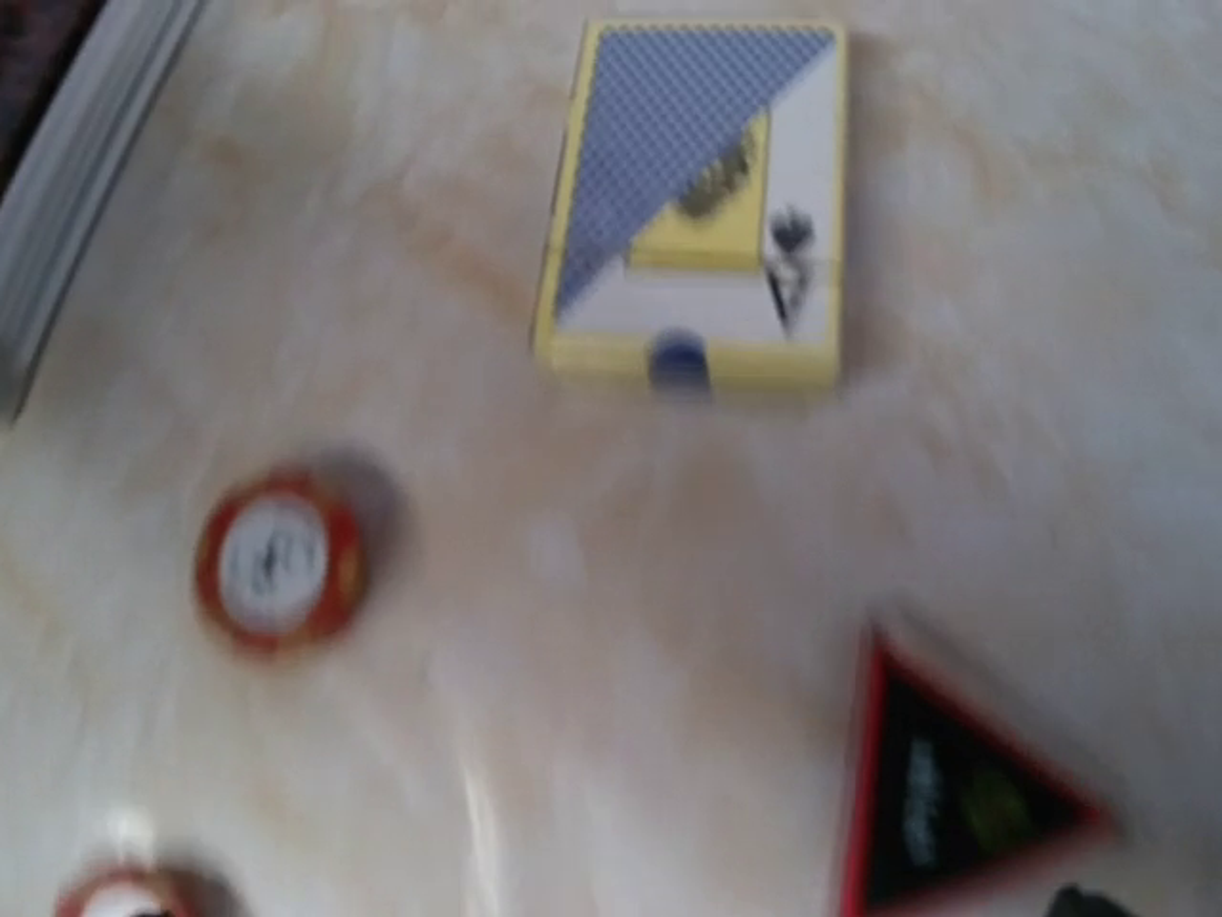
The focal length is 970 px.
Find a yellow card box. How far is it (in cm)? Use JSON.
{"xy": [694, 258], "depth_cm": 20.5}
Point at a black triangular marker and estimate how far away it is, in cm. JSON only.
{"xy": [951, 803], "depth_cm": 17.8}
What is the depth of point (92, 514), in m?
0.24
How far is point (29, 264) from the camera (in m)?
0.24
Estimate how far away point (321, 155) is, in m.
0.26
